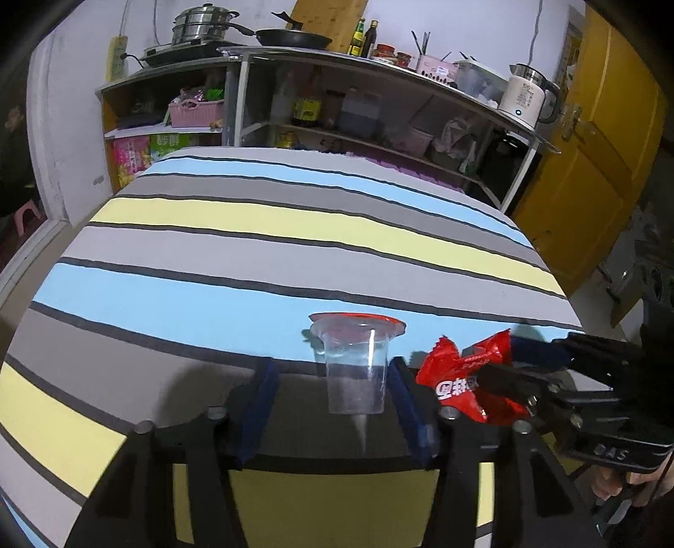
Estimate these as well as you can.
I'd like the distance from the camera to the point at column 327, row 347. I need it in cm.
11.8

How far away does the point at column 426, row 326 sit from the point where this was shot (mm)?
168

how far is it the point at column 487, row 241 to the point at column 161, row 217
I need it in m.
0.359

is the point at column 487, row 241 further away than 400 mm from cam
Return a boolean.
false

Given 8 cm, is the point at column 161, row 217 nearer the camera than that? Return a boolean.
false

